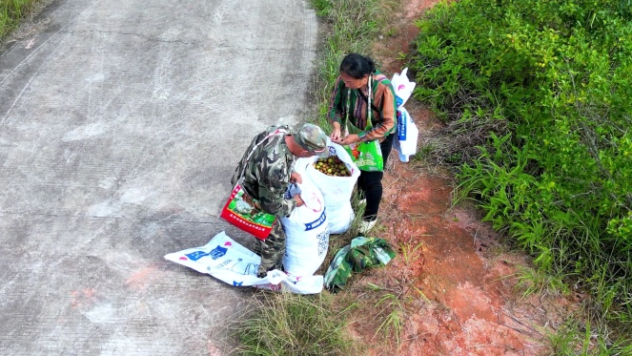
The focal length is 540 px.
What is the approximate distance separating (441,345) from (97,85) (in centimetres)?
394

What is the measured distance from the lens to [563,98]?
4.12 metres

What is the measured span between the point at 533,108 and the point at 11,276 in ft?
13.7

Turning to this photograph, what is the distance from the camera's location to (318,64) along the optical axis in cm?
570

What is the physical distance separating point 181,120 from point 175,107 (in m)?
0.21

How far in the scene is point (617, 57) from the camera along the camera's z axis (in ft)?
15.1

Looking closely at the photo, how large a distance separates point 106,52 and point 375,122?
3448mm

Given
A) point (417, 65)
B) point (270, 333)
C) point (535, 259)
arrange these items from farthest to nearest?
point (417, 65) → point (535, 259) → point (270, 333)

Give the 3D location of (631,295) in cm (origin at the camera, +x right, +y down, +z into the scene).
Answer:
(208, 77, 358)

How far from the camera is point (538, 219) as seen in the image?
3.94 meters

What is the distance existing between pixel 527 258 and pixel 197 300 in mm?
2381

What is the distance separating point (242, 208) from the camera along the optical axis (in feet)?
10.7

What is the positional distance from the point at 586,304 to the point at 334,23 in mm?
4074

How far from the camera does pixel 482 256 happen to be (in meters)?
4.01

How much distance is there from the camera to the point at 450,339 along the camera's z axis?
11.3 ft

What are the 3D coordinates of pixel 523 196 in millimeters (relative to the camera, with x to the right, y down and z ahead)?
(1557, 136, 4073)

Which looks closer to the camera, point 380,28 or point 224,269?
point 224,269

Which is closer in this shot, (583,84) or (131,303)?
(131,303)

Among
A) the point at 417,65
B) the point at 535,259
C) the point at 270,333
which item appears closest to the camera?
the point at 270,333

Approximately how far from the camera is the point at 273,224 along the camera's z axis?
3.34 m

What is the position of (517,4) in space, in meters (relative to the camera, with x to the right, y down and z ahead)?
(1.87, -1.61, 5.05)

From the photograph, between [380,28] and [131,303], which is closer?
[131,303]

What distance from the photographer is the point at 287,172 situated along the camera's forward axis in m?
3.05
